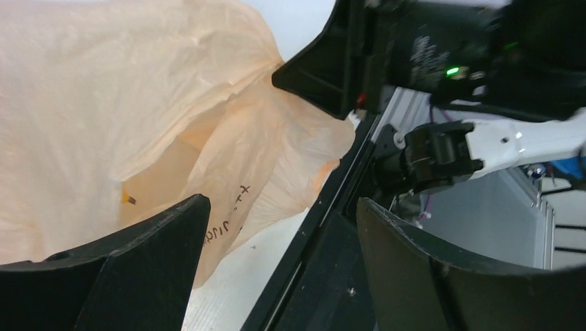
the surface at <359, 125> or the surface at <175, 158> in front: the surface at <175, 158>
the surface at <381, 203> depth: 46.6 cm
the surface at <359, 125> → the surface at <381, 203> length: 13.2 cm
the surface at <341, 67> z distance from camera: 21.0 cm
depth to the surface at <221, 312>: 31.6 cm
depth order the surface at <397, 41> vs the surface at <13, 249> - farther: the surface at <13, 249>
distance from the surface at <397, 41> to the surface at <175, 158>: 23.2 cm
